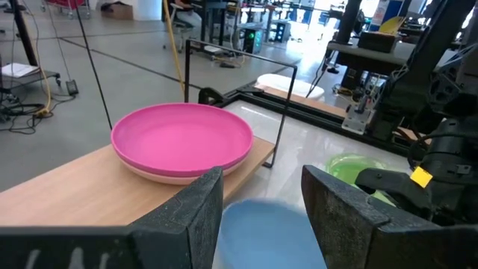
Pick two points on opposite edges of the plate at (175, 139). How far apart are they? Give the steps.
Physical size: about 18.7 cm
Edges: (111, 140), (252, 140)
Size in pixels = 252 - 111 = 141 px
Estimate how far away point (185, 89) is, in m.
0.471
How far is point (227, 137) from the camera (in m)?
0.385
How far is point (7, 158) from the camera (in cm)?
156.2
